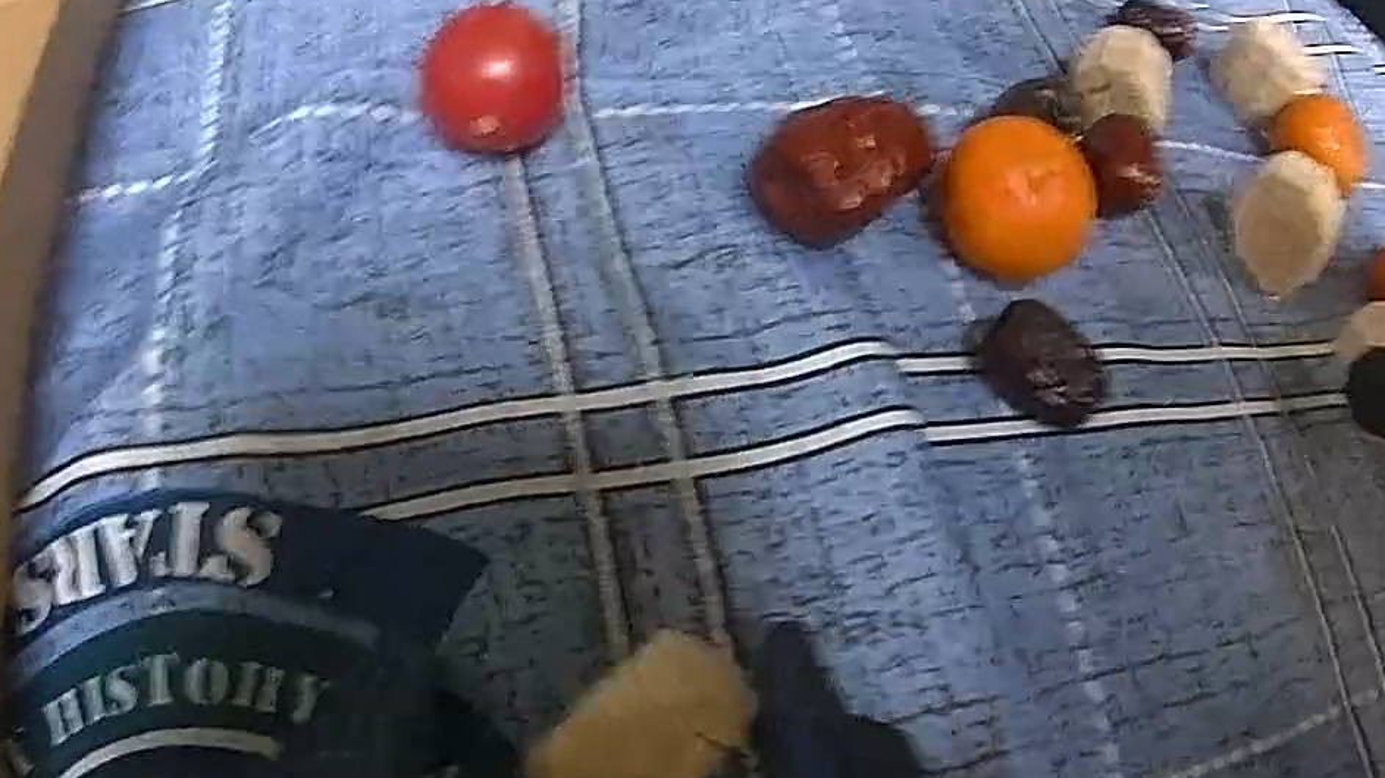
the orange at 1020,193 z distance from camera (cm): 15.7
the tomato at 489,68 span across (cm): 2.7
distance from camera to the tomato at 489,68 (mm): 159
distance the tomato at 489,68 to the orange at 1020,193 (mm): 104
